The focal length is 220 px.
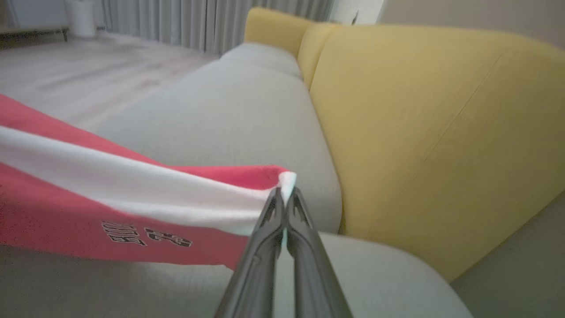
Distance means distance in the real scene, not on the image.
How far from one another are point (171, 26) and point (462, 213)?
368.5 centimetres

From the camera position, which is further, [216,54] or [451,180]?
[216,54]

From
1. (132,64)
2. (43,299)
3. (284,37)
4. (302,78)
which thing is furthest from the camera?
(284,37)

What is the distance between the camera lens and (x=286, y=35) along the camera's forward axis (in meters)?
2.18

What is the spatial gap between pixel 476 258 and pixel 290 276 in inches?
18.03

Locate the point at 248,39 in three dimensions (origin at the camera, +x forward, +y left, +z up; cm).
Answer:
(228.5, 36.3, 145.0)

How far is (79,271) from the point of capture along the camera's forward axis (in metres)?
0.19

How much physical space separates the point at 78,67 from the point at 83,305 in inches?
85.76

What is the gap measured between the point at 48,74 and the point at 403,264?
2.20 meters

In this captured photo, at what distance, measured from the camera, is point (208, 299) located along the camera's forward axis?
0.20m

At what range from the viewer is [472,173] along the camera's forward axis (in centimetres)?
32.0

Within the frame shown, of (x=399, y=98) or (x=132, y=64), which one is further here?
(x=132, y=64)

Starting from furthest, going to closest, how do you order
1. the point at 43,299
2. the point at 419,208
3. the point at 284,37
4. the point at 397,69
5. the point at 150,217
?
the point at 284,37
the point at 397,69
the point at 419,208
the point at 43,299
the point at 150,217

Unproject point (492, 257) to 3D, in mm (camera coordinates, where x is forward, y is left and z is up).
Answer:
(450, -452, -175)

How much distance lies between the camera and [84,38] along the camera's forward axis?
7.479 ft

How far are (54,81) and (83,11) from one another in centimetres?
152.8

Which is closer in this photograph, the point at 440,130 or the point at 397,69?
the point at 440,130

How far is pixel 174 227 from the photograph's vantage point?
146 millimetres

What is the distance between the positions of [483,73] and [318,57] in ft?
3.73

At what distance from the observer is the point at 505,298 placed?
415mm

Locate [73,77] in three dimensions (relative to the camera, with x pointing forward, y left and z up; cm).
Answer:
(140.5, 142.2, 66.9)

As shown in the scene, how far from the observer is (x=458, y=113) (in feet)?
0.97

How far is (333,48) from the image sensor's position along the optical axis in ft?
3.20
